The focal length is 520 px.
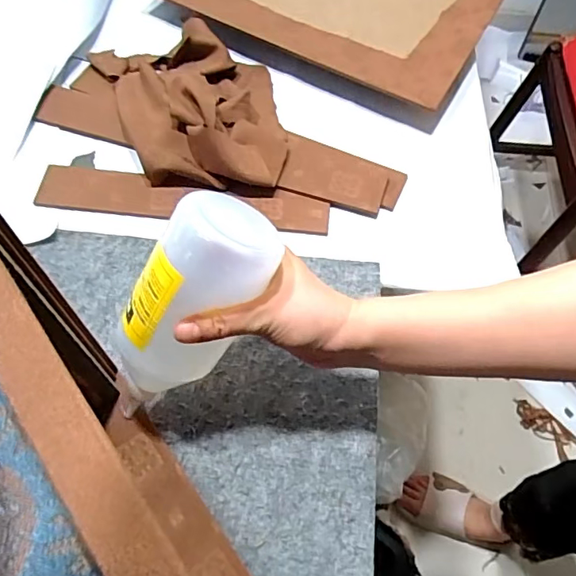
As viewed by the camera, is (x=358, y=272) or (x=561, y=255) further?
(x=561, y=255)

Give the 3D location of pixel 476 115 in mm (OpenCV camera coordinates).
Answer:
(291, -267, 807)

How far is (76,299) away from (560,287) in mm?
408

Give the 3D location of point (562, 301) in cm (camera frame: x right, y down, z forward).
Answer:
(17.7, 0.9, 33.7)

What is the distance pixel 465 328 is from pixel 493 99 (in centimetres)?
154.2

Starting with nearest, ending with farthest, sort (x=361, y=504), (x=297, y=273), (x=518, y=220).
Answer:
(x=297, y=273)
(x=361, y=504)
(x=518, y=220)

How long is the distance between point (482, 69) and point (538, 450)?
1.22 meters

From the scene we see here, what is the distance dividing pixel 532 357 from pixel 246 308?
0.624ft

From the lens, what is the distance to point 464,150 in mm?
833

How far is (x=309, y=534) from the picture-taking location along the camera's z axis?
408mm

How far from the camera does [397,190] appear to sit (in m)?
0.58

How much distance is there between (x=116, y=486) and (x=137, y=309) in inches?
10.09

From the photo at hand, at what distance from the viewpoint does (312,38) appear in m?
0.64

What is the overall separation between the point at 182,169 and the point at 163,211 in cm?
4.9

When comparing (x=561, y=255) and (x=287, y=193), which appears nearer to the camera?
(x=287, y=193)

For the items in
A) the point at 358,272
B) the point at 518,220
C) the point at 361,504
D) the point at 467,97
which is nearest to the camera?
the point at 361,504

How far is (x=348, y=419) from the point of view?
1.469ft

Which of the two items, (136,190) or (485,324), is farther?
(136,190)

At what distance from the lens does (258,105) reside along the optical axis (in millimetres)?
631

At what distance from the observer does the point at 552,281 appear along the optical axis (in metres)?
0.35

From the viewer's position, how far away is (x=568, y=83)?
1.13m

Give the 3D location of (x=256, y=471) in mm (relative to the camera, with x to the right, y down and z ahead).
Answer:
(-26, 151, 428)

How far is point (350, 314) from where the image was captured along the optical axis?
360mm
